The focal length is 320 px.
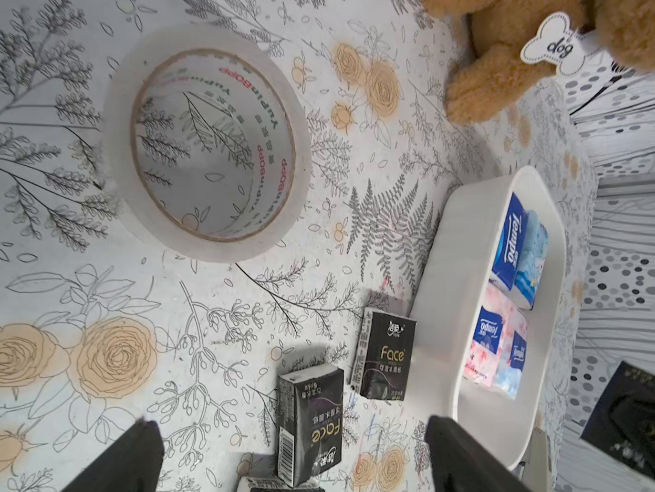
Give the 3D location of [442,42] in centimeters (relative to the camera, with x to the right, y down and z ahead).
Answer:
(11.1, -18.7, 33.8)

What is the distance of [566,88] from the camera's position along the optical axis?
0.56m

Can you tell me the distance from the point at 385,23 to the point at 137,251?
0.26 m

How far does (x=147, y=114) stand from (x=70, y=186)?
2.00 inches

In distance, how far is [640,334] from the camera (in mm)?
669

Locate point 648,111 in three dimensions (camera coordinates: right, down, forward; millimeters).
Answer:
(496, -197, 577)

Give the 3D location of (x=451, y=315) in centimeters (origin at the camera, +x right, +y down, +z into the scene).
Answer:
(9.7, 5.3, 27.5)

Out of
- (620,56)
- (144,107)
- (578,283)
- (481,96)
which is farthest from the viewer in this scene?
(578,283)

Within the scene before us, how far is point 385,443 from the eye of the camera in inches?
11.75

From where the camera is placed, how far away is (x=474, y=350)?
0.876 ft

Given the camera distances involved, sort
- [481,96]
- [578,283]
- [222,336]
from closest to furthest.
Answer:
[222,336]
[481,96]
[578,283]

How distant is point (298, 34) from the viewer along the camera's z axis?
221mm

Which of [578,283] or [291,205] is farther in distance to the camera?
[578,283]

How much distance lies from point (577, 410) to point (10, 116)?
904 millimetres

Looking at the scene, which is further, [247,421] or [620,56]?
[620,56]

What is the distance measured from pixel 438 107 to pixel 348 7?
0.431 ft

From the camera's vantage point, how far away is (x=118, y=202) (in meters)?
0.15

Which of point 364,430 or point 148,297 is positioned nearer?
point 148,297

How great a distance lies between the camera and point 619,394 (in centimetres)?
25.5

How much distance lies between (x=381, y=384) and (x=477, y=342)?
0.268 ft

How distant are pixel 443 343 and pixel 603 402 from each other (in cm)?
11.3

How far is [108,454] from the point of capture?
0.230 feet

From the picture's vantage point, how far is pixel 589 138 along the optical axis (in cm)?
65.1
